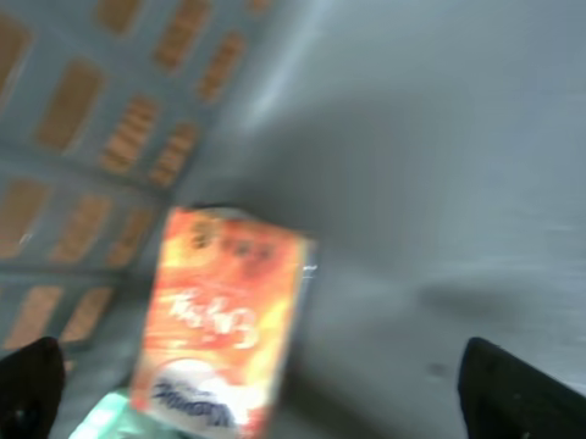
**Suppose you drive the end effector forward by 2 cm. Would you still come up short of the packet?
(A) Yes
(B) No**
(A)

